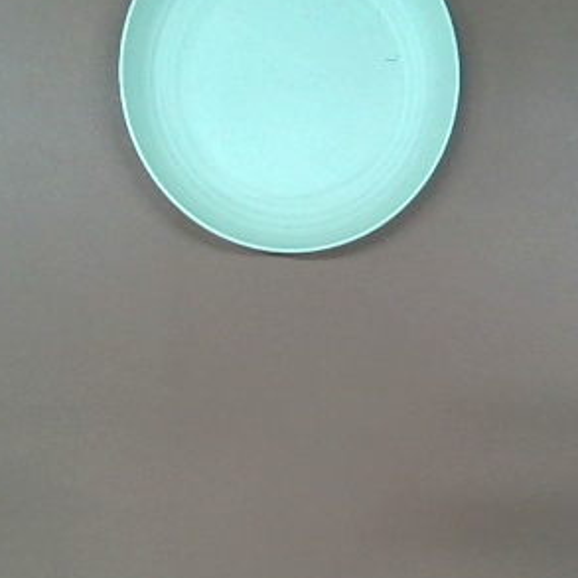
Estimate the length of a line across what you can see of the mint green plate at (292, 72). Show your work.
True span ≈ 22.5 cm
Edge pixels: (121, 82), (458, 82)
Span in the image = 458 - 121 = 337 px
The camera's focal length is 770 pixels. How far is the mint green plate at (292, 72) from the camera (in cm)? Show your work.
Distance = focal length · true span / span in the image = 770 · 22.5 / 337 = 51.4 cm
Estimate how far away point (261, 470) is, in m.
0.585
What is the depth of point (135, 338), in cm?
56.2
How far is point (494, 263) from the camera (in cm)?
55.5
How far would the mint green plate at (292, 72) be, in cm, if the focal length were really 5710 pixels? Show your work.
Distance = focal length · true span / span in the image = 5710 · 22.5 / 337 = 381.2 cm
